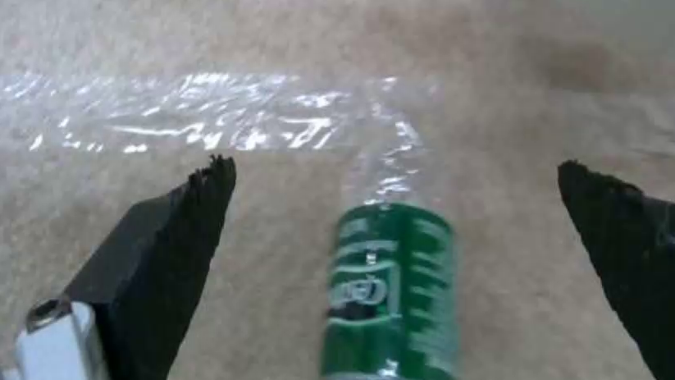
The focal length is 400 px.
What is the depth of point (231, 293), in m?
0.21
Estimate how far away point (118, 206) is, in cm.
22.7
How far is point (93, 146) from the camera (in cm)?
24.1
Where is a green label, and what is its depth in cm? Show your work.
Pixel: (390, 288)
Opposite edges: (328, 288), (453, 299)
Span in pixels = sqrt((453 - 328)**2 + (299 - 288)**2) = 125 px
Physical span ~ 5.4 cm
Distance = focal length * physical span / span in pixels = 400 * 5.4 / 125 = 17.3 cm
